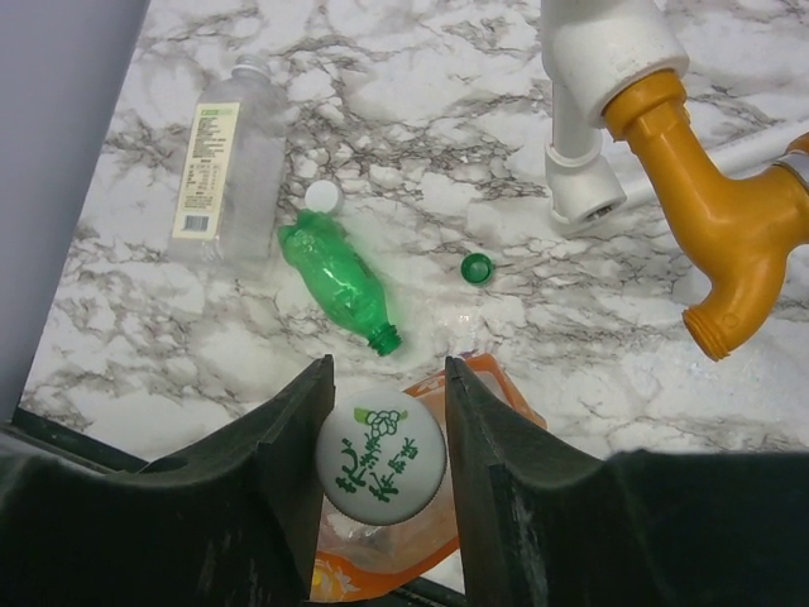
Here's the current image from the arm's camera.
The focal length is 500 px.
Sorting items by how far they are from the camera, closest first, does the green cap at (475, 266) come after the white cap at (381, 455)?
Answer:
yes
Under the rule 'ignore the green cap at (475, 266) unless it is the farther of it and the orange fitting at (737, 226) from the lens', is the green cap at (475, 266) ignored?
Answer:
no
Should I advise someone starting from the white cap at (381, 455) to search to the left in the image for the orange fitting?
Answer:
no
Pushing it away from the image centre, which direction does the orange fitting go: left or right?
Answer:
right
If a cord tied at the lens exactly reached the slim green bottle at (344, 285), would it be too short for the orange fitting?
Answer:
no
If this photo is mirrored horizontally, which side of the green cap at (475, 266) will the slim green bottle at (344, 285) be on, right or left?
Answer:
right
